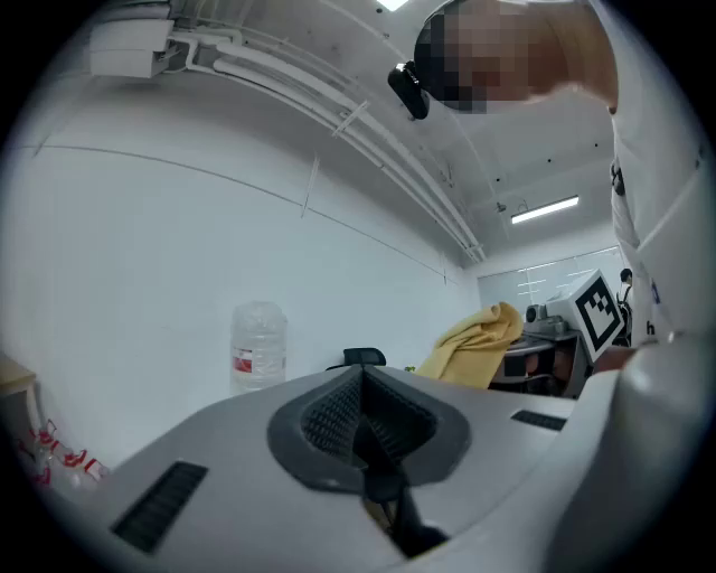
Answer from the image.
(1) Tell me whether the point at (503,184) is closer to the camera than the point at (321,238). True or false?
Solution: false
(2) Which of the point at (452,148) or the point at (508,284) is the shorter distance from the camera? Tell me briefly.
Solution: Looks like the point at (452,148).
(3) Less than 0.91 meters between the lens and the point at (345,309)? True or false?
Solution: false
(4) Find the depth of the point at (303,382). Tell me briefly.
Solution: Close to 0.08 meters.
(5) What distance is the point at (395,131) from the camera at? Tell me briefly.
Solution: I'd say 1.52 meters.
